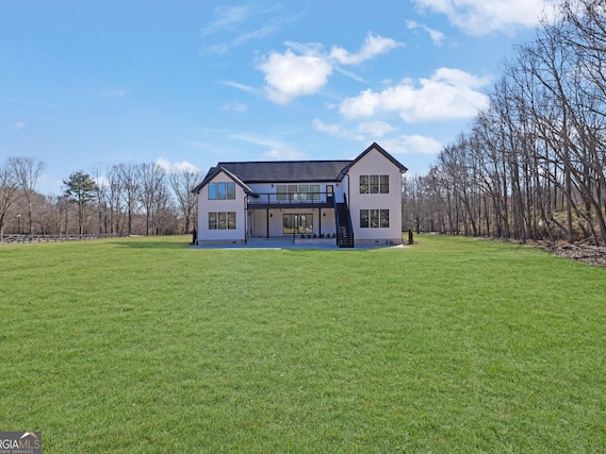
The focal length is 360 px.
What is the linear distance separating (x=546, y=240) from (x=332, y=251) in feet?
63.1

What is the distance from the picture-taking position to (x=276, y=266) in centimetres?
1261

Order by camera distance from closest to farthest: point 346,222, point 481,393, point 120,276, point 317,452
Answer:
point 317,452
point 481,393
point 120,276
point 346,222

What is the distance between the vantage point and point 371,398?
4.38 m

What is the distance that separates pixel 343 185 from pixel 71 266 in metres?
18.8

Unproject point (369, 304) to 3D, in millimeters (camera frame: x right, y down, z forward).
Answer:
(1478, 1732, 8012)

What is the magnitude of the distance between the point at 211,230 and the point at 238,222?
1996 millimetres

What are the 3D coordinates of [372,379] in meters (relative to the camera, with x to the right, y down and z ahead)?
(0.94, 2.05, 4.84)

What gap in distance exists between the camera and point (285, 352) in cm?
567

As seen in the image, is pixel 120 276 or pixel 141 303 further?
pixel 120 276

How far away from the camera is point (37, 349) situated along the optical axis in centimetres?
583

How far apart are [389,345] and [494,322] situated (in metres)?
2.41

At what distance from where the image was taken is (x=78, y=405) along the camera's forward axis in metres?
4.32

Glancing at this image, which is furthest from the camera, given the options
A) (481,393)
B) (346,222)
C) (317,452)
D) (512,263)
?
(346,222)

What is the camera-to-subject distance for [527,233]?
100 feet

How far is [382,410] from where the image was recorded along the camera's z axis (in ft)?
13.5

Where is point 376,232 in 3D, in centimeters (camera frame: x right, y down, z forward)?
(498, 36, 2426)

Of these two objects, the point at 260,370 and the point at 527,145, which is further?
the point at 527,145

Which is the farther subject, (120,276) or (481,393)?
(120,276)

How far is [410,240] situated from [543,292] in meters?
17.5

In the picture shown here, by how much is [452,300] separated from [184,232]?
200 feet

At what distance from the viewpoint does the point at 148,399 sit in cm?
444

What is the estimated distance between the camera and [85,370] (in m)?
5.17
